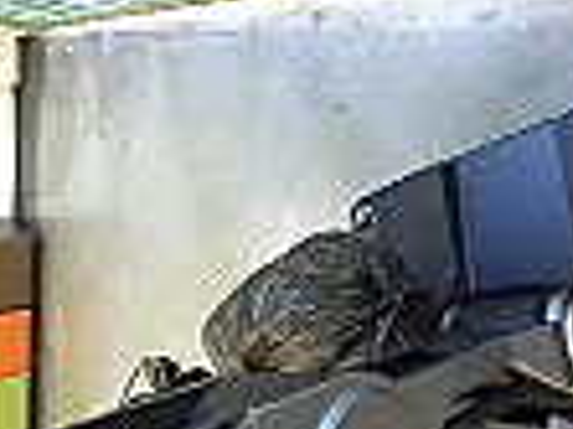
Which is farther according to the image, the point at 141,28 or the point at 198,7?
the point at 141,28

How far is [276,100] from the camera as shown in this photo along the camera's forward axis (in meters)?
1.45

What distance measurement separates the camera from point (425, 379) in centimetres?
33.7

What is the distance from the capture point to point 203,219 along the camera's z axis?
1816 mm

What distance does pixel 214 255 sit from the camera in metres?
1.76

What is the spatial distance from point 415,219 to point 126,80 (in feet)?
6.37

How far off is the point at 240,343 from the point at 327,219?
0.70m

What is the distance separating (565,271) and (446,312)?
0.591 feet

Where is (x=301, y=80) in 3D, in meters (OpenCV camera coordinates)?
(0.047, -0.387, 1.349)

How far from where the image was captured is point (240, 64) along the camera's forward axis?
1.59 m

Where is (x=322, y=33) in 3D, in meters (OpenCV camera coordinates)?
(0.100, -0.492, 1.269)

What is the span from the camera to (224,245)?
1709 millimetres

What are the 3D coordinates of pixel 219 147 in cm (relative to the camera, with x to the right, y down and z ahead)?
(-23.6, -24.1, 171.4)

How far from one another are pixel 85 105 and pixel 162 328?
1.47 meters

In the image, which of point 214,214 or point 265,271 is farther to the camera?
point 214,214

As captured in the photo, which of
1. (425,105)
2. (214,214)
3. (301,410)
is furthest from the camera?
(214,214)

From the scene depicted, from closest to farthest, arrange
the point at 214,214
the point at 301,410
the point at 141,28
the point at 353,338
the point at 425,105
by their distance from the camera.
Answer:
1. the point at 301,410
2. the point at 353,338
3. the point at 425,105
4. the point at 214,214
5. the point at 141,28

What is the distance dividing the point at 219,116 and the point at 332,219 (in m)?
0.68

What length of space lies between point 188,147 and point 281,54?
0.64m

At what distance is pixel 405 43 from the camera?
1.05 m

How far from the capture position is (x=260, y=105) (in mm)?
1509

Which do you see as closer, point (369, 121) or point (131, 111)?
point (369, 121)

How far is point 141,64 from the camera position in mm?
2206
